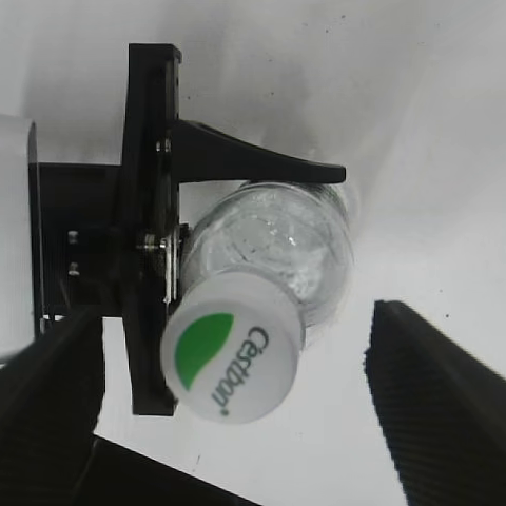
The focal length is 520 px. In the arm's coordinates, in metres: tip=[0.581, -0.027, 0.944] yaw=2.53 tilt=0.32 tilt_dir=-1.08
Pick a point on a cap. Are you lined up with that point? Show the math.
Cap: at (232, 358)
Spot straight below the gripper: (238, 342)
Error right in the image ≈ 0.001 m
Error up in the image ≈ 0.002 m
Image right, in the arm's axes = (cos(yaw), sin(yaw)) = (cos(2.53), sin(2.53)) = (-0.819, 0.574)
Image up, in the arm's axes = (-sin(yaw), cos(yaw)) = (-0.574, -0.819)
Move = error right · image right + error up · image up = 0.001 · (-0.819, 0.574) + 0.002 · (-0.574, -0.819) = (-0.002, -0.001) m
New position = tip + move = (0.581, -0.027) + (-0.002, -0.001) = (0.579, -0.028) m
Distance to move = √((-0.002)² + (-0.001)²) = 0.002 m
Lined up (within 0.02 m)? 0.002 < 0.02, so yes
